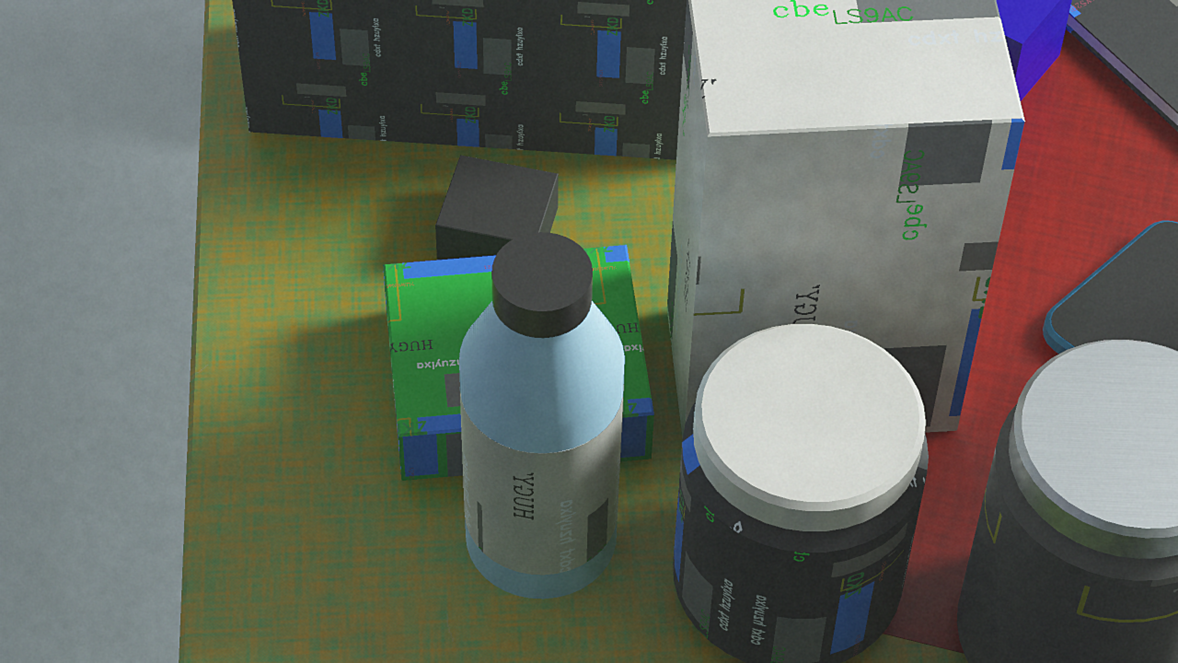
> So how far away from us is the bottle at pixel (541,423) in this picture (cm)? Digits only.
80.4
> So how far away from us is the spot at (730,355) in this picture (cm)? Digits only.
82.4
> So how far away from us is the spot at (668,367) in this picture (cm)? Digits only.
94.2
